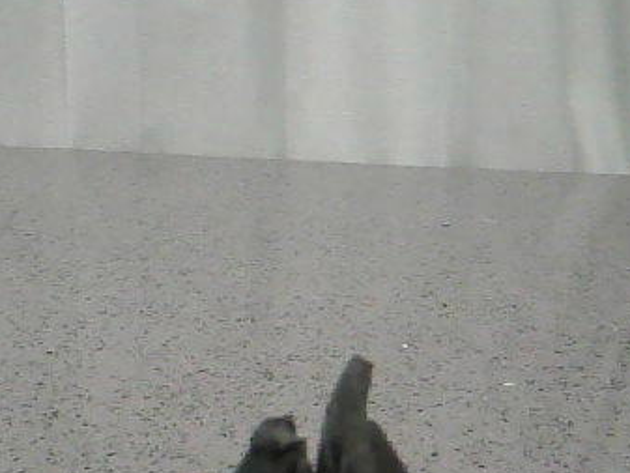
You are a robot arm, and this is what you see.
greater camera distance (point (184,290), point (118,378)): point (184,290)
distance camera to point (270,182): 72.0 cm
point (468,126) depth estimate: 78.9 cm
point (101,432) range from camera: 33.5 cm
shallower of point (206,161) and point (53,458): point (53,458)
